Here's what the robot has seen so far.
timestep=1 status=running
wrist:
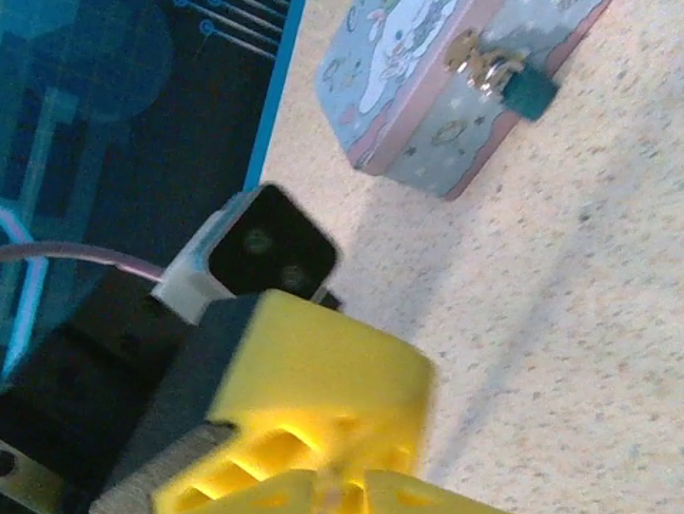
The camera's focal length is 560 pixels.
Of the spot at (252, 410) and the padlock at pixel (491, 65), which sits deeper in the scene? The padlock at pixel (491, 65).
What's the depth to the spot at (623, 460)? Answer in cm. Approx. 23.5 cm.
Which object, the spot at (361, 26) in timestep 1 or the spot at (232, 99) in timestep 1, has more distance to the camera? The spot at (232, 99) in timestep 1.
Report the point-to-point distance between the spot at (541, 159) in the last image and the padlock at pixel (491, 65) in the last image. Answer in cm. Approx. 5.8 cm.
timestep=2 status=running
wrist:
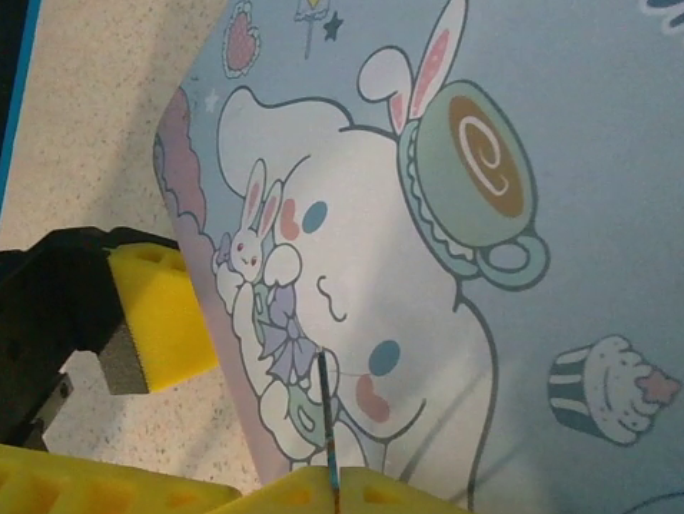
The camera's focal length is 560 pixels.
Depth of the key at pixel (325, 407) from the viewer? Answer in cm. Approx. 11.0 cm.
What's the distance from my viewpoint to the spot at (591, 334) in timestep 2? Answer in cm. Approx. 7.5 cm.
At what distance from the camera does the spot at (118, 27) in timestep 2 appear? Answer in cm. Approx. 39.1 cm.
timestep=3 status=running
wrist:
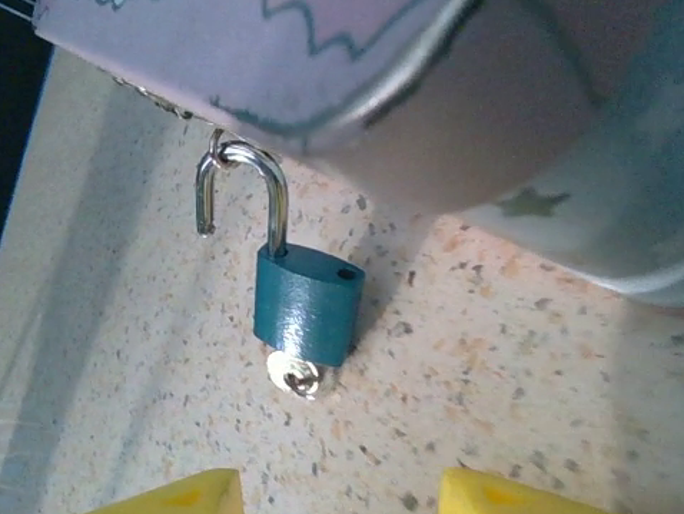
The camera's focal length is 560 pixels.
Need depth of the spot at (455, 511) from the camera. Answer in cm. Approx. 8.0 cm.
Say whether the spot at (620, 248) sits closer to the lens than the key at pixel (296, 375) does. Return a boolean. True
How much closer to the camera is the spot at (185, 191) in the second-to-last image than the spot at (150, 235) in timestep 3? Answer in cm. 9.5 cm.
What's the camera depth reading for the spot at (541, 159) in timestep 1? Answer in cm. Approx. 31.6 cm.
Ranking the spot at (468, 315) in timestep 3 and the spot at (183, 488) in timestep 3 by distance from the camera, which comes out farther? The spot at (468, 315) in timestep 3.
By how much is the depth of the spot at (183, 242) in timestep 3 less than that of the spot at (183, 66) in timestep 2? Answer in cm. 9.4 cm.
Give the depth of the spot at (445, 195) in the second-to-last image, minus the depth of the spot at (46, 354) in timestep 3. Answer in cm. -23.7 cm.
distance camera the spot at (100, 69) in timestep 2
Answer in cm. Approx. 40.4 cm.
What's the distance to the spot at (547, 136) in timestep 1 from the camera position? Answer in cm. Approx. 31.7 cm.
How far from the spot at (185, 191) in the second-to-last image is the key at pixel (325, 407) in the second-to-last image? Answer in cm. Approx. 8.0 cm.
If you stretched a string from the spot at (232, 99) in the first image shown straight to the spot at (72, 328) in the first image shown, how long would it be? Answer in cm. Approx. 64.9 cm.
